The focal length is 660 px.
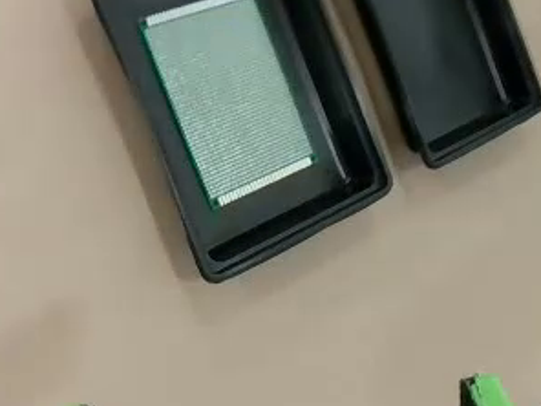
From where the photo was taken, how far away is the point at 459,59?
0.474 m

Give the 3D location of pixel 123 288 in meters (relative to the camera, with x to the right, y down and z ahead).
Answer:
(-0.081, 0.046, 0.354)

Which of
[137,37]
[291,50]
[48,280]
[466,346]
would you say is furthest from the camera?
[466,346]

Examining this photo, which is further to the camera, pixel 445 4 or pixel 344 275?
pixel 445 4

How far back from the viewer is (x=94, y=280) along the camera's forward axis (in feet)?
1.136

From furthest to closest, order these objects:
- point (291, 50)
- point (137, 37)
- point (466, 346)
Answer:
point (466, 346)
point (291, 50)
point (137, 37)

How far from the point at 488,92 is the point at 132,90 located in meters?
0.280

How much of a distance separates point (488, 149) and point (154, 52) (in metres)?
0.268

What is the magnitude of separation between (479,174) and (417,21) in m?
0.124

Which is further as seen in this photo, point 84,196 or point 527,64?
point 527,64

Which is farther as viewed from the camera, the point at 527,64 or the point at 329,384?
the point at 527,64

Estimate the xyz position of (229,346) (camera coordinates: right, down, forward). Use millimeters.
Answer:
(-24, 84, 381)

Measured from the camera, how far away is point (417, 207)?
0.452m

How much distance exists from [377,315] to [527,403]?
0.179 meters

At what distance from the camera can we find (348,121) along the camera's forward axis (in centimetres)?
40.4

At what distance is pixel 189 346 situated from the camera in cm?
37.0

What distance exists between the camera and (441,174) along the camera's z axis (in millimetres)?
462

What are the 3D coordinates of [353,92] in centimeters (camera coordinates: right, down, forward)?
(5.1, -6.8, 39.9)

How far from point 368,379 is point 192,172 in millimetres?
180

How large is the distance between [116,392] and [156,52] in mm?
192

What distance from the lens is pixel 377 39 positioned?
1.369 feet

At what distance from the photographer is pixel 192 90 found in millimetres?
377

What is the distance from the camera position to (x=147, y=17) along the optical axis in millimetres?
365
